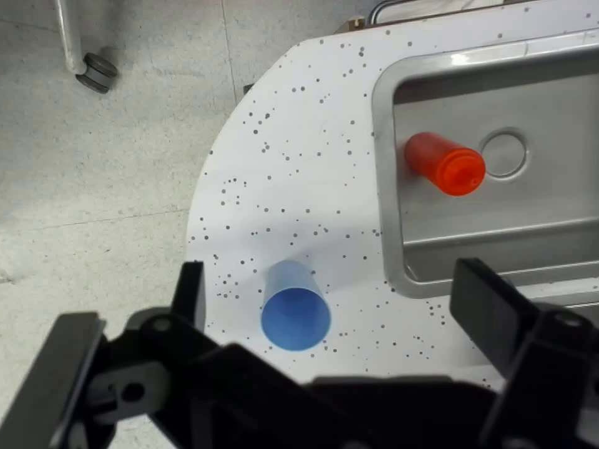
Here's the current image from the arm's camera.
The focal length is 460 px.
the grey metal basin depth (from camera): 0.389 metres
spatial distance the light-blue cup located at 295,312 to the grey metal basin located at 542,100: 0.286 metres
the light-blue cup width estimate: 0.043 metres
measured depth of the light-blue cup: 0.303 metres
